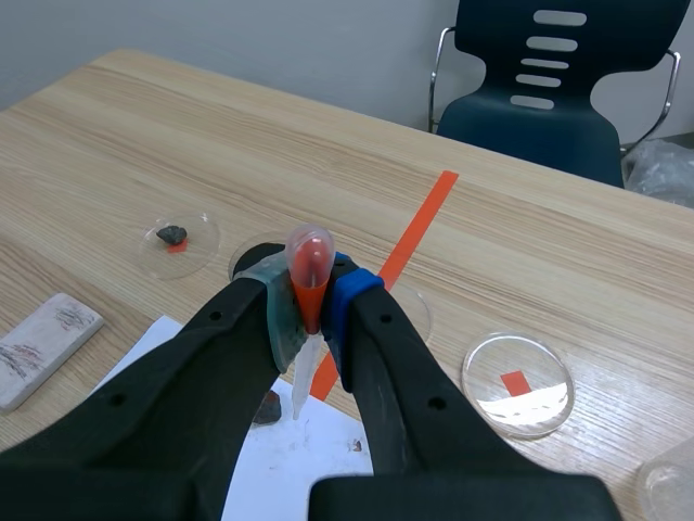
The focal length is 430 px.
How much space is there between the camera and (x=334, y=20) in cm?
102.3

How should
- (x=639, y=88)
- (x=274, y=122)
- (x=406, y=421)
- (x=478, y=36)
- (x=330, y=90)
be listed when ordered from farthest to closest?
(x=639, y=88) → (x=330, y=90) → (x=478, y=36) → (x=274, y=122) → (x=406, y=421)

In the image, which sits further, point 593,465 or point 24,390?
point 24,390

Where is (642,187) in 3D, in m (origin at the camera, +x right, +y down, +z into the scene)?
(0.959, -0.237, 1.394)

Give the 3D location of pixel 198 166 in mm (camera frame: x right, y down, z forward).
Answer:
(-202, -120, 552)

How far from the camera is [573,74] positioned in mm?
999

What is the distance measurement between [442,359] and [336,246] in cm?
16.5

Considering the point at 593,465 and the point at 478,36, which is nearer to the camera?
the point at 593,465

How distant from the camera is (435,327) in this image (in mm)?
398

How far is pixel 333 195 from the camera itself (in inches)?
20.04

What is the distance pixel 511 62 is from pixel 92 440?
1.160 m

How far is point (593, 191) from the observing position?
0.499 metres

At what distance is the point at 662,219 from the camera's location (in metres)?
0.469

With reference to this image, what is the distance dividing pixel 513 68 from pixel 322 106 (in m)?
0.648

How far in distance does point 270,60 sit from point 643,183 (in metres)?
1.247

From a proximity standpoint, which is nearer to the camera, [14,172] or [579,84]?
[14,172]

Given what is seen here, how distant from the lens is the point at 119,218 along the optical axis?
1.637ft

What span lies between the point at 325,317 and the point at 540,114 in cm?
112.8

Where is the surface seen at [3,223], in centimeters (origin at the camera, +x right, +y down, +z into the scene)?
(-41.9, -4.3, 50.1)

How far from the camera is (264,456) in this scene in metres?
0.332

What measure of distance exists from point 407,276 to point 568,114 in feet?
2.864

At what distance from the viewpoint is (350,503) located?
0.135ft

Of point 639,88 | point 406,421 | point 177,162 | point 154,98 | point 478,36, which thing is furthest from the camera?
point 639,88
